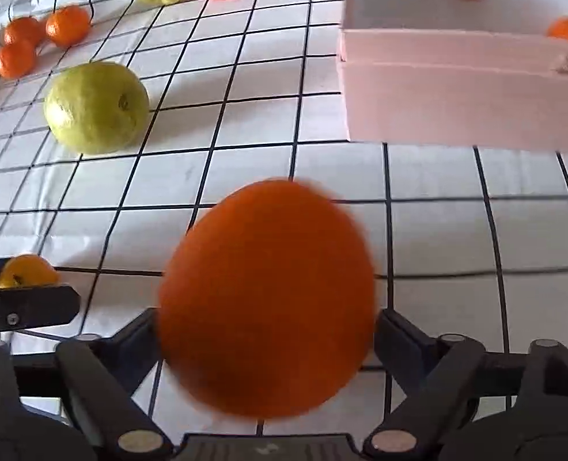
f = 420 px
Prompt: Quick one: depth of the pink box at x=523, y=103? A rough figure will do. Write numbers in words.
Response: seventeen centimetres

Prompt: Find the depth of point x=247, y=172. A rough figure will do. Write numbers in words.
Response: twenty-two centimetres

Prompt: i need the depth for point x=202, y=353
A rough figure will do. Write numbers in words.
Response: eleven centimetres

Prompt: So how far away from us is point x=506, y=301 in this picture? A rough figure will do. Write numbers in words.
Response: sixteen centimetres

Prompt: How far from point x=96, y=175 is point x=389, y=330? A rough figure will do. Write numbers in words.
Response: twenty-one centimetres

